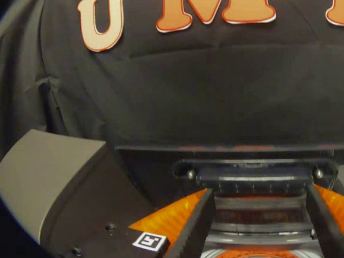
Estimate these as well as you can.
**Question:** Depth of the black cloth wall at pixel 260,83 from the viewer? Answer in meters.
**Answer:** About 0.532 m

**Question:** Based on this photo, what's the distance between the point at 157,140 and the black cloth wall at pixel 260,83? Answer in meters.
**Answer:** About 0.493 m

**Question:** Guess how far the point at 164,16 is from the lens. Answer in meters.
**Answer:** About 0.522 m

